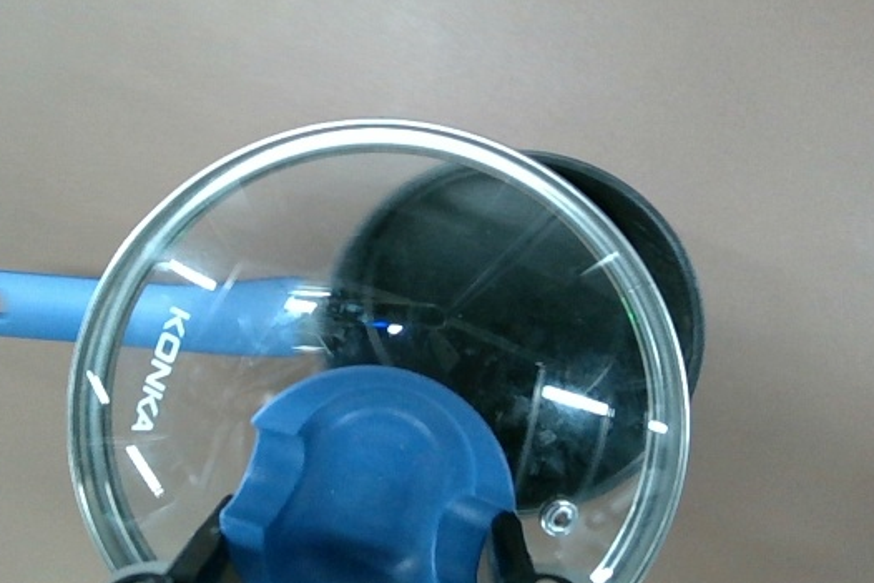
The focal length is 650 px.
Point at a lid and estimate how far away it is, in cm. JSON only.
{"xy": [421, 249], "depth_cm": 18.5}
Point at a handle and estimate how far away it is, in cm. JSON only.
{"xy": [243, 318], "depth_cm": 18.4}
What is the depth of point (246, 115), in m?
0.356
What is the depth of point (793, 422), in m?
0.376
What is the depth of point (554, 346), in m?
0.185
